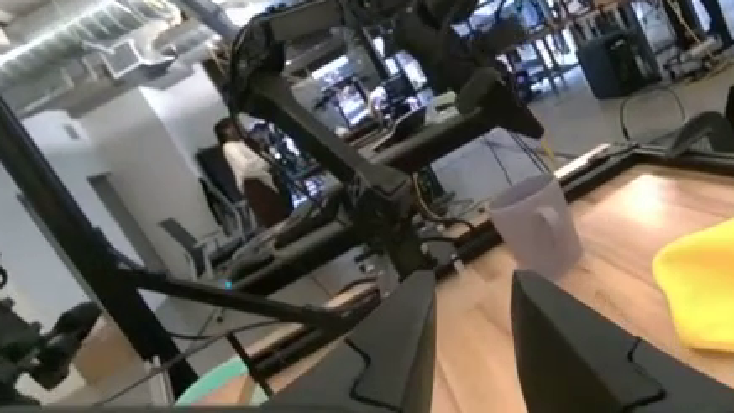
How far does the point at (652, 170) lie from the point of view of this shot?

Around 28.3 inches

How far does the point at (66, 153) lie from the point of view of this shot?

Around 211.2 inches

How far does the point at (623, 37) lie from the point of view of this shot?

Around 168.2 inches

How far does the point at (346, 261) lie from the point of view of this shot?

Around 46.7 inches

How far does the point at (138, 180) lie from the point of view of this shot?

Around 218.2 inches

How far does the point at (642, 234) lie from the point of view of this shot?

Around 22.5 inches

